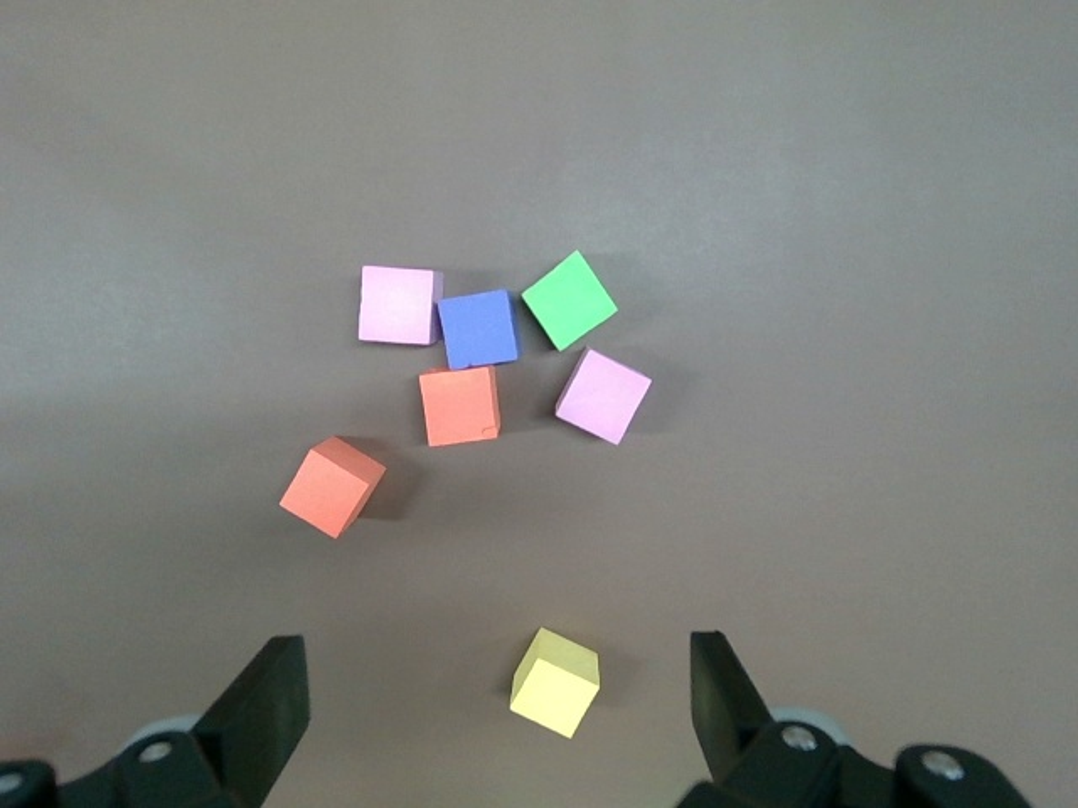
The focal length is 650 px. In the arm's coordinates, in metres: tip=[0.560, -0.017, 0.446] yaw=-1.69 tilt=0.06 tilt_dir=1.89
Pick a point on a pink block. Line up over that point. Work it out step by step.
Pink block: pixel (603, 391)
Where the gripper would land: (553, 405)
Gap right in the image: about 0.044 m
Gap up in the image: about 0.016 m
Image right, in the arm's axes = (cos(yaw), sin(yaw)) = (cos(-1.69), sin(-1.69)) = (-0.119, -0.993)
Image up, in the arm's axes = (-sin(yaw), cos(yaw)) = (0.993, -0.119)
Move = gap right * image right + gap up * image up = 0.044 * (-0.119, -0.993) + 0.016 * (0.993, -0.119) = (0.011, -0.046) m
Goal = tip + move = (0.560, -0.017) + (0.011, -0.046) = (0.571, -0.063) m
Distance to move = sqrt(0.011^2 + (-0.046)^2) = 0.047 m
Lined up to begin with (within 0.02 m)? 0.047 >= 0.02, so no
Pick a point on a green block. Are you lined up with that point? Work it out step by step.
Green block: pixel (566, 298)
Where the gripper would land: (553, 405)
Gap right in the image: about 0.014 m
Gap up in the image: about 0.093 m
Image right, in the arm's axes = (cos(yaw), sin(yaw)) = (cos(-1.69), sin(-1.69)) = (-0.119, -0.993)
Image up, in the arm's axes = (-sin(yaw), cos(yaw)) = (0.993, -0.119)
Move = gap right * image right + gap up * image up = 0.014 * (-0.119, -0.993) + 0.093 * (0.993, -0.119) = (0.091, -0.025) m
Goal = tip + move = (0.560, -0.017) + (0.091, -0.025) = (0.651, -0.042) m
Distance to move = sqrt(0.091^2 + (-0.025)^2) = 0.094 m
Lined up (within 0.02 m)? 0.094 >= 0.02, so no
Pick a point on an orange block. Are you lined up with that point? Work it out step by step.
Orange block: pixel (334, 480)
Where the gripper would land: (553, 405)
Gap right in the image: about -0.188 m
Gap up in the image: about -0.059 m
Image right, in the arm's axes = (cos(yaw), sin(yaw)) = (cos(-1.69), sin(-1.69)) = (-0.119, -0.993)
Image up, in the arm's axes = (-sin(yaw), cos(yaw)) = (0.993, -0.119)
Move = gap right * image right + gap up * image up = -0.188 * (-0.119, -0.993) + (-0.059) * (0.993, -0.119) = (-0.036, 0.194) m
Goal = tip + move = (0.560, -0.017) + (-0.036, 0.194) = (0.524, 0.177) m
Distance to move = sqrt((-0.036)^2 + 0.194^2) = 0.197 m
Lined up (within 0.02 m)? 0.197 >= 0.02, so no
